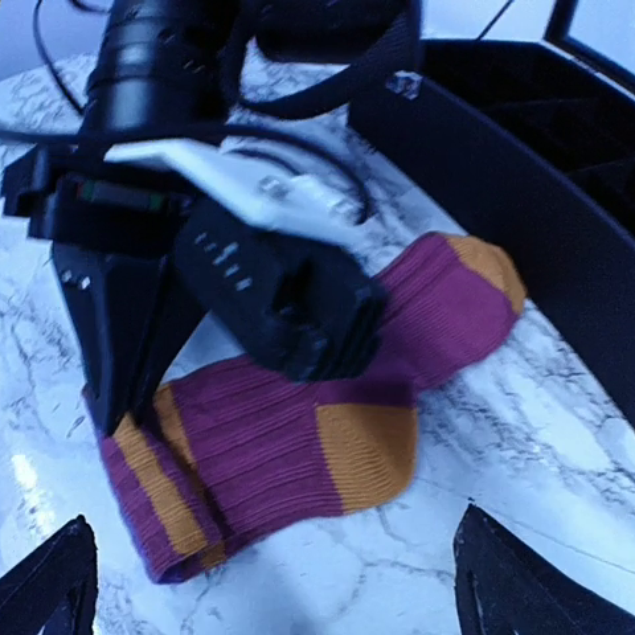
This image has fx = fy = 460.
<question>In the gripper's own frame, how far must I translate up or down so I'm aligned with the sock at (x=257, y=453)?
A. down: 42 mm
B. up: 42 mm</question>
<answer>A</answer>
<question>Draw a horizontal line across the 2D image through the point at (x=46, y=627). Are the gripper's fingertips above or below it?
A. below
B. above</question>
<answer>B</answer>
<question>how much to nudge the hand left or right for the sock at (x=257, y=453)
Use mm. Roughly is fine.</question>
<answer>left: 5 mm</answer>
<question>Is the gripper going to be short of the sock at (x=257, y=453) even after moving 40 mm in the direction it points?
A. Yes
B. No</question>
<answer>A</answer>
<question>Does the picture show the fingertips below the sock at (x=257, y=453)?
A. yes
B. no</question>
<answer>A</answer>
